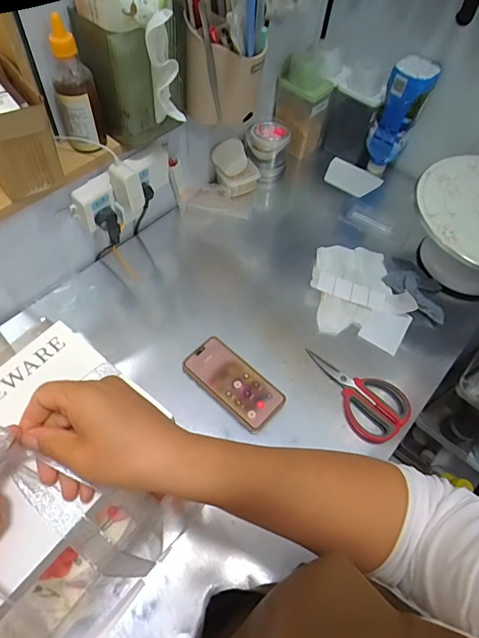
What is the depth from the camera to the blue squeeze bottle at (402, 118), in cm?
90.1
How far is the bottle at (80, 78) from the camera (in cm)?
59.4
